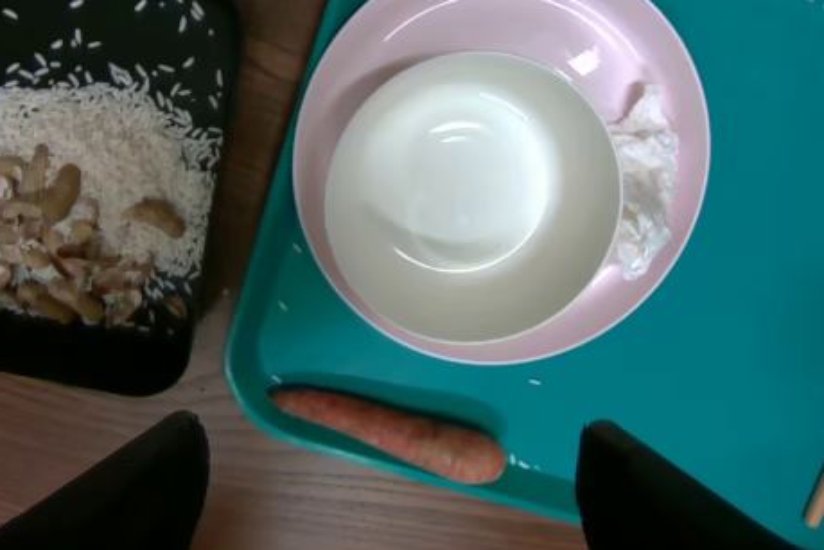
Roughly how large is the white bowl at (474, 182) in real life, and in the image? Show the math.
Physical span ≈ 12.7 cm
Edges: (366, 304), (578, 91)
Span in pixels = √((578 - 366)² + (304 - 91)²) = 301 px
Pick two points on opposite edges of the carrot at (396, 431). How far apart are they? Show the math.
Physical span ≈ 12.4 cm
Edges: (274, 391), (504, 468)
Span in pixels = √((504 - 274)² + (468 - 391)²) = 243 px
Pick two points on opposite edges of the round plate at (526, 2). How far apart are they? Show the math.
Physical span ≈ 18.5 cm
Edges: (295, 155), (708, 155)
Span in pixels = 708 - 295 = 413 px
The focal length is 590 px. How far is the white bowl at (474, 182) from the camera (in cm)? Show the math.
Depth = focal length × physical span / span in pixels = 590 × 12.7 / 301 = 24.9 cm
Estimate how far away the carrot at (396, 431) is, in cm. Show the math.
Depth = focal length × physical span / span in pixels = 590 × 12.4 / 243 = 30.1 cm
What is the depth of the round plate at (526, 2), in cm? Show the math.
Depth = focal length × physical span / span in pixels = 590 × 18.5 / 413 = 26.4 cm
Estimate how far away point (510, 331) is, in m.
0.26
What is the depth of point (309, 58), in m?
0.27
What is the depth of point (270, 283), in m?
0.29
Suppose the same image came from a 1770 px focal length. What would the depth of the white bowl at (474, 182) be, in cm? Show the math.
Depth = focal length × physical span / span in pixels = 1770 × 12.7 / 301 = 74.7 cm
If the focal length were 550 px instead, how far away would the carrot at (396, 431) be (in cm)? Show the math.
Depth = focal length × physical span / span in pixels = 550 × 12.4 / 243 = 28.1 cm
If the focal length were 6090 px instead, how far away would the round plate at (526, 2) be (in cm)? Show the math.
Depth = focal length × physical span / span in pixels = 6090 × 18.5 / 413 = 272.8 cm
